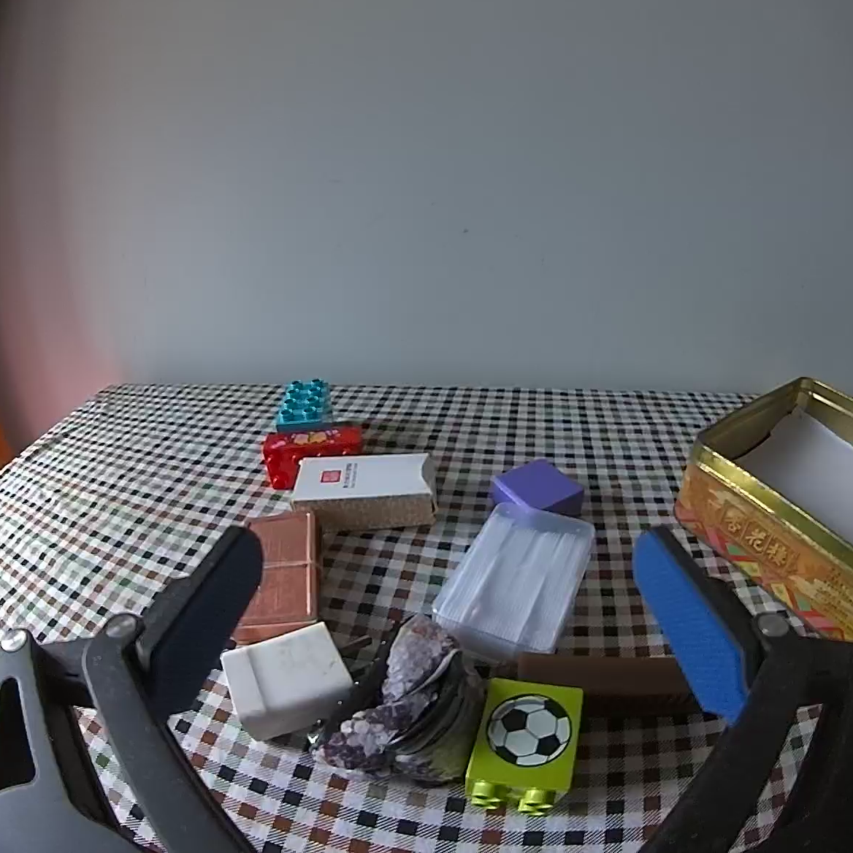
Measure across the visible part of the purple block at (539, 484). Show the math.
Real span ≈ 5.8 cm
Opposite edges: (495, 477), (584, 492)
Span in the image = √((584 - 495)² + (492 - 477)²) = 90 px
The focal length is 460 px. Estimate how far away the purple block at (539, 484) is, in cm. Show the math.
Depth = focal length · real span / span in the image = 460 · 5.8 / 90 = 29.6 cm
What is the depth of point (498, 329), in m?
0.47
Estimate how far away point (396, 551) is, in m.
0.28
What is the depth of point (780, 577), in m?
0.20
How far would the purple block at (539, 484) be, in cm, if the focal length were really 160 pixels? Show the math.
Depth = focal length · real span / span in the image = 160 · 5.8 / 90 = 10.3 cm
